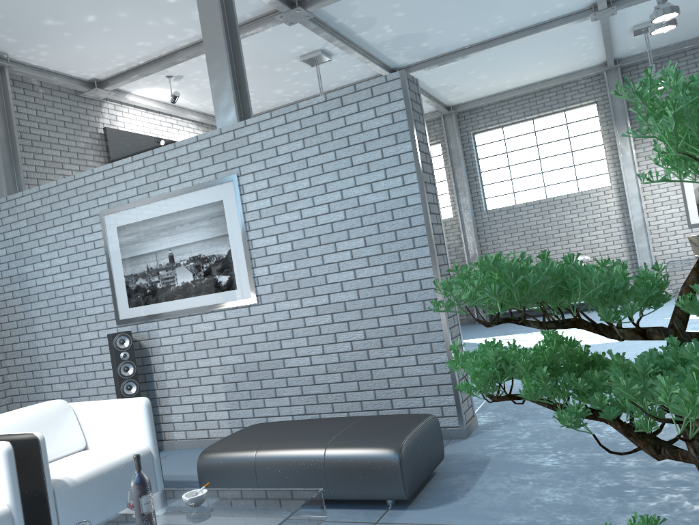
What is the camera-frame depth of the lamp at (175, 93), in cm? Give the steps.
Edge pixels: (174, 76), (171, 103)
True span across the view ≈ 34.2 cm
Apparent span = √((174 − 171)² + (103 − 76)²) = 27 px
Focal length ≈ 610 px
Depth = focal length × true span / apparent span = 610 × 34.2 / 27 = 772.7 cm
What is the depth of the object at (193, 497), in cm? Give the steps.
Edge pixels: (182, 496), (208, 491)
True span across the view ≈ 11.6 cm
Apparent span = √((208 − 182)² + (496 − 491)²) = 26 px
Depth = focal length × true span / apparent span = 610 × 11.6 / 26 = 272.2 cm
